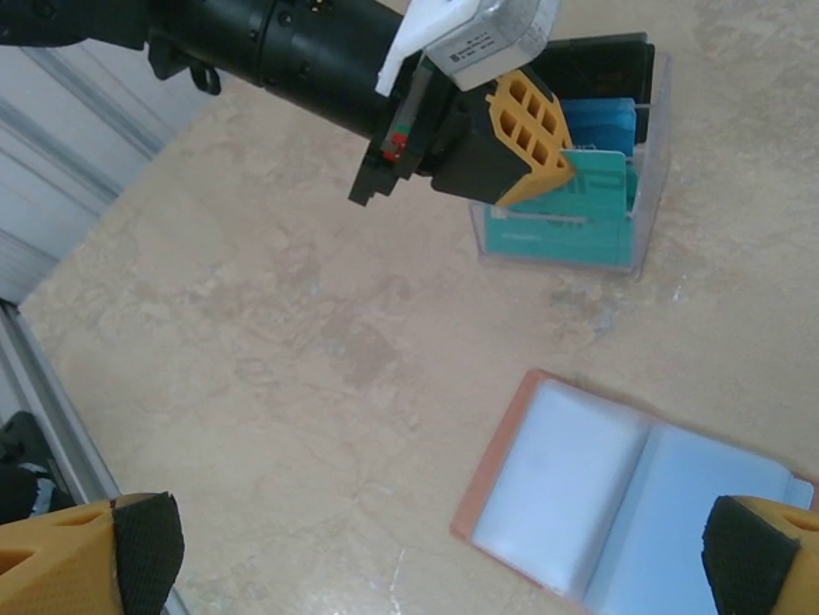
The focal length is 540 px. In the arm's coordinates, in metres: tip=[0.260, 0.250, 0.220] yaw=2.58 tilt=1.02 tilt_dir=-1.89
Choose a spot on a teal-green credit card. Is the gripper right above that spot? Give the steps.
Teal-green credit card: at (599, 180)
Going straight down, the gripper lands at: (588, 586)
Gap right in the picture: about 0.037 m
Gap up in the picture: about 0.196 m
Picture right, in the arm's axes = (cos(yaw), sin(yaw)) = (cos(2.58), sin(2.58)) = (-0.846, 0.533)
Picture up, in the arm's axes = (-sin(yaw), cos(yaw)) = (-0.533, -0.846)
Move = gap right * picture right + gap up * picture up = 0.037 * (-0.846, 0.533) + 0.196 * (-0.533, -0.846) = (-0.136, -0.146) m
New position = tip + move = (0.260, 0.250) + (-0.136, -0.146) = (0.124, 0.104) m
Length of the move = sqrt((-0.136)^2 + (-0.146)^2) = 0.200 m
Lined up (within 0.02 m)? 0.200 >= 0.02, so no
